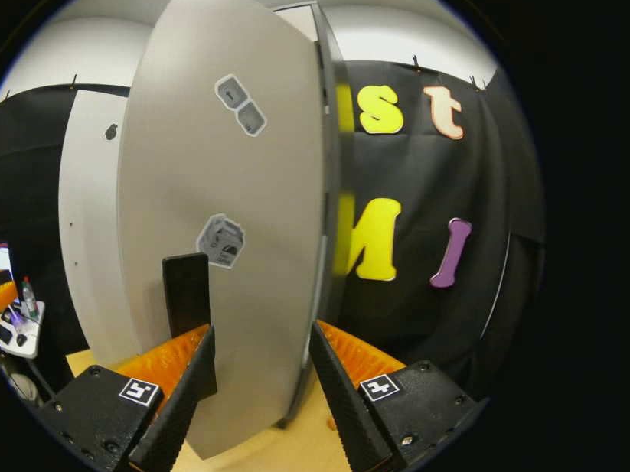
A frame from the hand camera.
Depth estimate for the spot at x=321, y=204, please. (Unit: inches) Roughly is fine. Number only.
12
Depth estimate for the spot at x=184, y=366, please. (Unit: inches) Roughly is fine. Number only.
3
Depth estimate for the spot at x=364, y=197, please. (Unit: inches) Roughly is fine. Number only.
30
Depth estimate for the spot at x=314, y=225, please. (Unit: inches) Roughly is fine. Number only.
12
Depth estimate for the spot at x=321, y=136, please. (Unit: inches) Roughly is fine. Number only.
11
